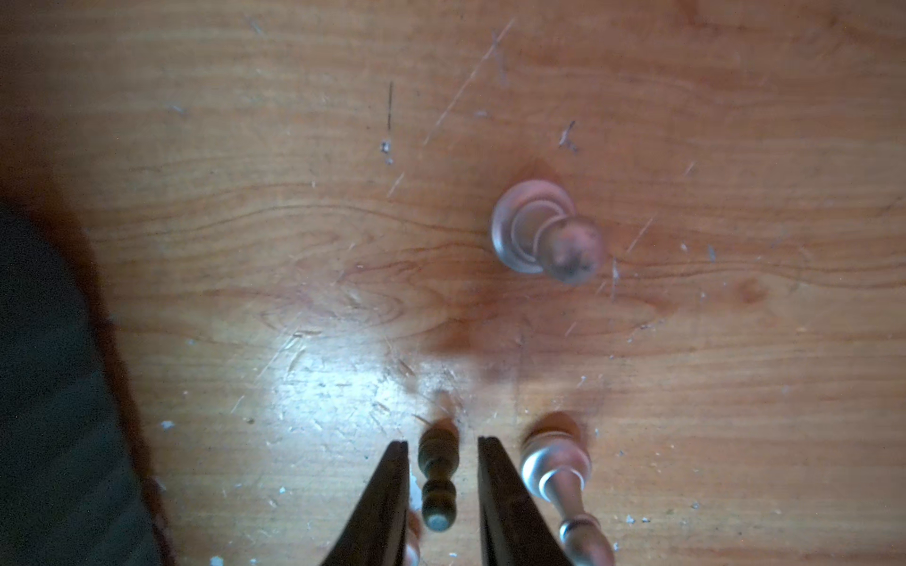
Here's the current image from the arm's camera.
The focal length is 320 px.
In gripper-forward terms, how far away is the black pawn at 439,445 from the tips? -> Around 1.4 cm to go.
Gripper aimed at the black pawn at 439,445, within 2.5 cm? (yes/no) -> Yes
